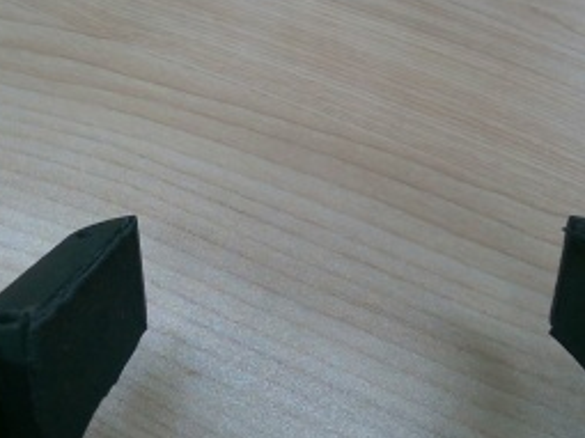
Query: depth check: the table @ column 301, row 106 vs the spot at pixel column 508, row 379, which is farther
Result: The table @ column 301, row 106, by depth.
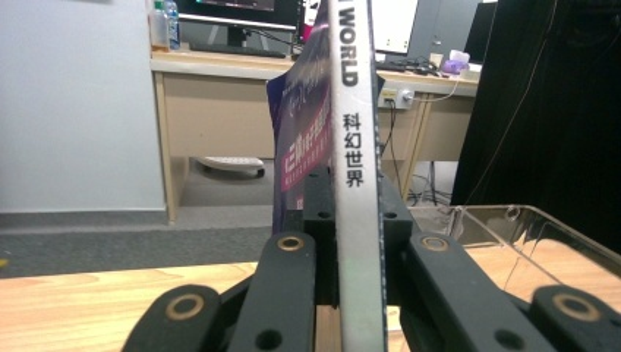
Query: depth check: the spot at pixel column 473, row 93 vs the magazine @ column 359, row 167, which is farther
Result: The spot at pixel column 473, row 93, by depth.
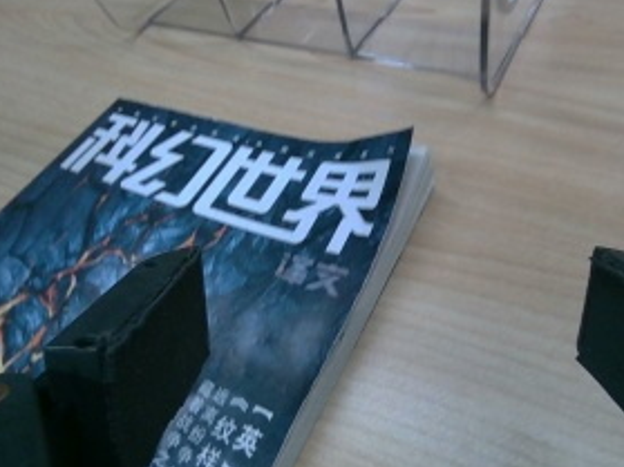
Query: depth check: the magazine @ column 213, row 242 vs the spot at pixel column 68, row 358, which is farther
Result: The magazine @ column 213, row 242, by depth.
